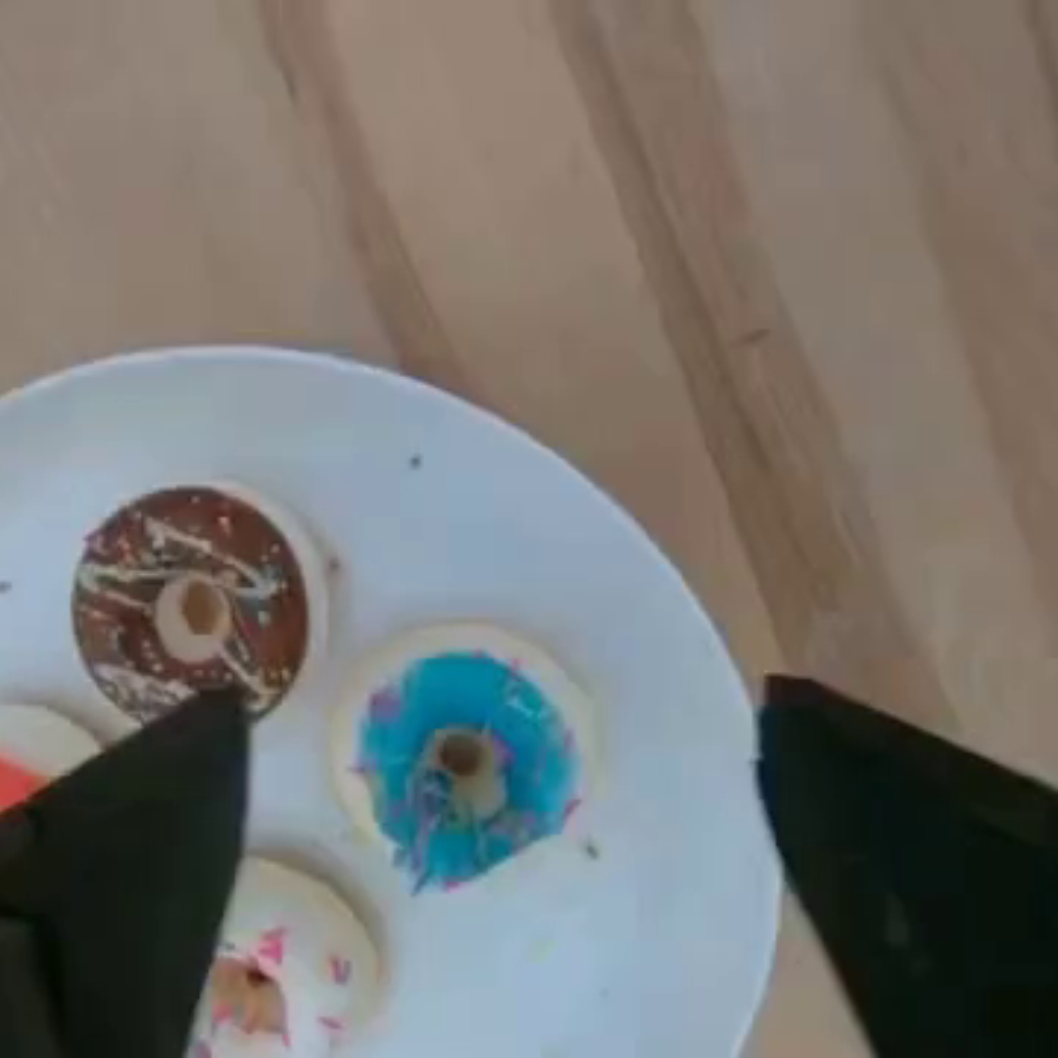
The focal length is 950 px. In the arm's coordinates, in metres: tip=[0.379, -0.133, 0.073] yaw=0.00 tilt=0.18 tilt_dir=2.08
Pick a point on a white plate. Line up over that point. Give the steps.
White plate: at (639, 636)
Going straight down, the gripper lands at: (496, 573)
Gap right in the image ≈ 0.026 m
Gap up in the image ≈ -0.011 m
Image right, in the arm's axes = (cos(yaw), sin(yaw)) = (cos(0.00), sin(0.00)) = (1.000, 0.000)
Image up, in the arm's axes = (-sin(yaw), cos(yaw)) = (0.000, 1.000)
Move = gap right × image right + gap up × image up = 0.026 × (1.000, 0.000) + (-0.011) × (0.000, 1.000) = (0.026, -0.011) m
Goal = tip + move = (0.379, -0.133) + (0.026, -0.011) = (0.405, -0.144) m
Distance to move = √(0.026² + (-0.011)²) = 0.028 m
Lined up before the move (within 0.02 m)? 0.028 ≥ 0.02, so no
